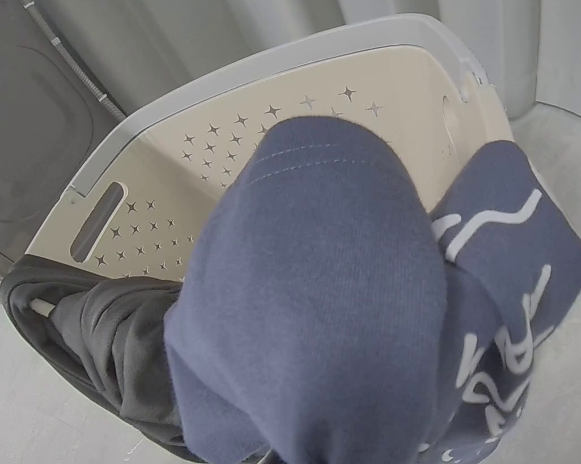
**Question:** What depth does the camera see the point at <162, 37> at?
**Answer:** That's 21.1 in.

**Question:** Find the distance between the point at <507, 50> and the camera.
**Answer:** Approximately 17.5 in.

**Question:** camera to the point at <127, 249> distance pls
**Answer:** I'd estimate 13.6 in.

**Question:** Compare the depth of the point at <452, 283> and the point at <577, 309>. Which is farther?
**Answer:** It would be the point at <577, 309>.

